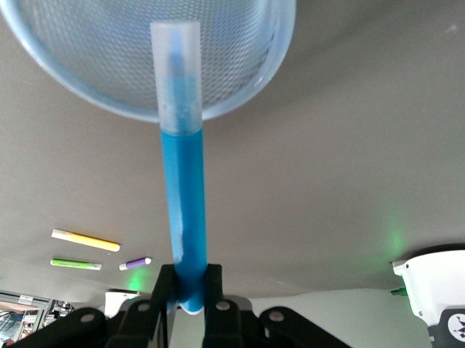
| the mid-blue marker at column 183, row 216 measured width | 0.016 meters |
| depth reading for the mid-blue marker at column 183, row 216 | 0.133 meters |
